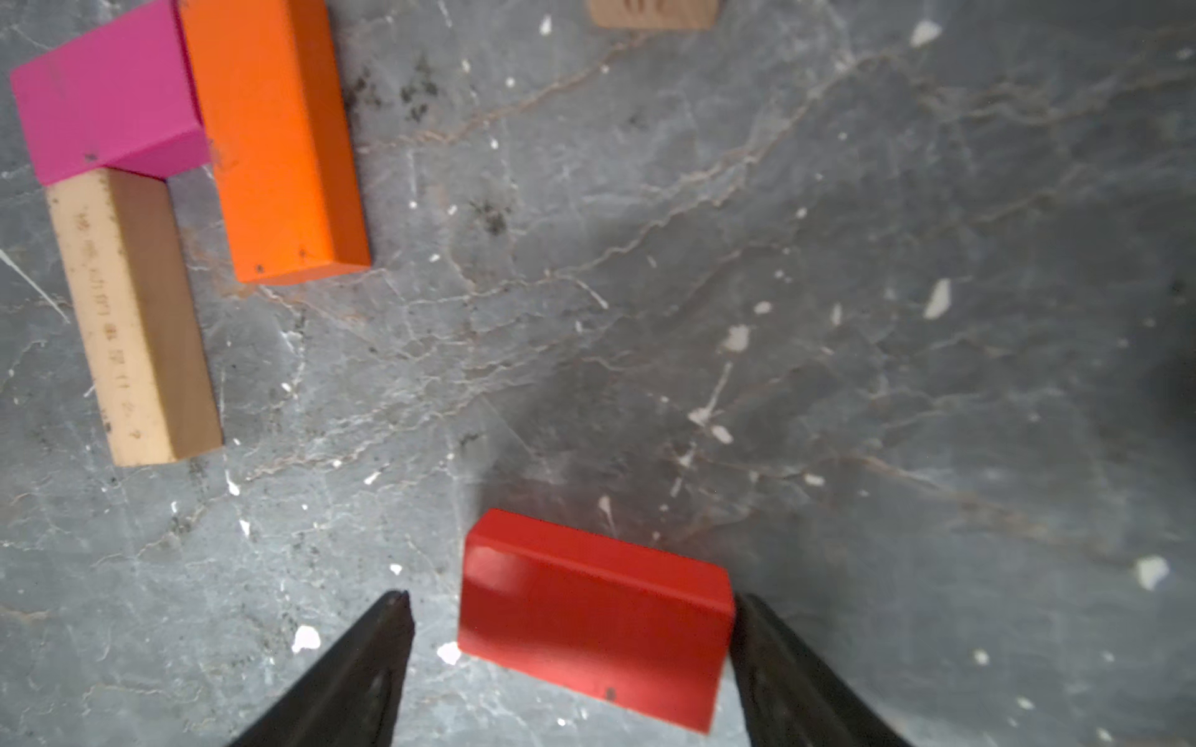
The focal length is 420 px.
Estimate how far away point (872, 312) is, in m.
0.084
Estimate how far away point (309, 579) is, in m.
0.130
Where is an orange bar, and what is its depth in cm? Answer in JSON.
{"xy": [259, 45], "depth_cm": 9.1}
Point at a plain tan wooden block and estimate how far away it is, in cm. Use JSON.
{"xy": [109, 208], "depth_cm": 10.9}
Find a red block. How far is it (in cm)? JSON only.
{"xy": [608, 615], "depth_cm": 9.1}
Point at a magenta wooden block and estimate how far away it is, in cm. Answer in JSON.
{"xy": [106, 94], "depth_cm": 10.3}
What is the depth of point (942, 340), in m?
0.082
